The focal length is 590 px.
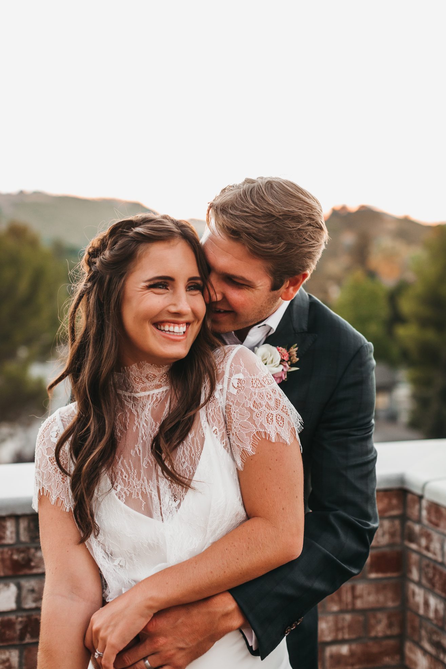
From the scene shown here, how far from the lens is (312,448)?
6.30 feet

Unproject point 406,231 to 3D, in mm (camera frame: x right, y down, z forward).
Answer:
(9734, -5470, 31359)

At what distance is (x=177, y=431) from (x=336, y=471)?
0.52 meters

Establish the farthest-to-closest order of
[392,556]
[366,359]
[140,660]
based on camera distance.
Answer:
[392,556] > [366,359] > [140,660]

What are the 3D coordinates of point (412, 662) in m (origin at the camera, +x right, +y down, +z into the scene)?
(0.82, 1.41, 2.55)

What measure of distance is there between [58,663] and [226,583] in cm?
51

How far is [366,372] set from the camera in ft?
6.29

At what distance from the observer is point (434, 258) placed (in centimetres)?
2658

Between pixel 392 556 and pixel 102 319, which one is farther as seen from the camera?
pixel 392 556

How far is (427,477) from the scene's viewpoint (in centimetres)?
243

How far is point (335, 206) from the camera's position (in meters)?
28.8

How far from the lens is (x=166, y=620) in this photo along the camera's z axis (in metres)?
1.61

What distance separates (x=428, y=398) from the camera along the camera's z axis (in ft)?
83.8

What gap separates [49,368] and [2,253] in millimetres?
4722

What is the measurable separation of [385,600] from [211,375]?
5.01ft

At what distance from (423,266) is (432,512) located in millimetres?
25763

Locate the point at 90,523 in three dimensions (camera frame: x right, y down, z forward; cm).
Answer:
(-39, 55, 172)

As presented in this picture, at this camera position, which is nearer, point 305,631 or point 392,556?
point 305,631

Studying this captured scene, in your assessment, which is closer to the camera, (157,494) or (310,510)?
(157,494)

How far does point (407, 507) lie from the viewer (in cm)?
254

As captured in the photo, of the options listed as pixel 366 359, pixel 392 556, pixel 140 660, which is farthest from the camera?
pixel 392 556

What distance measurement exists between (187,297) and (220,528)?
0.67 meters

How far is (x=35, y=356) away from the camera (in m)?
21.6
